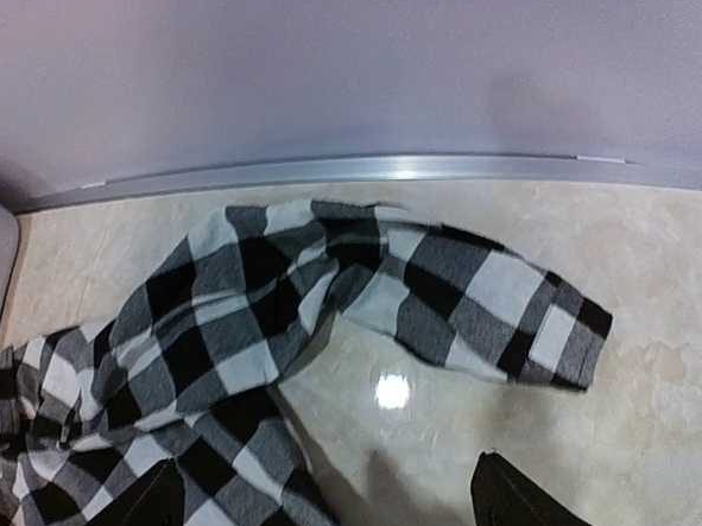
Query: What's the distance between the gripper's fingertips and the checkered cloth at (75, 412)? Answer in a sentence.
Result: Distance from the claw tips to the checkered cloth is estimated at 303 mm.
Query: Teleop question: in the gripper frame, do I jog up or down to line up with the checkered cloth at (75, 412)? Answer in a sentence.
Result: In gripper coordinates, pointing straight at the checkered cloth at (75, 412) requires the gripper to move down.
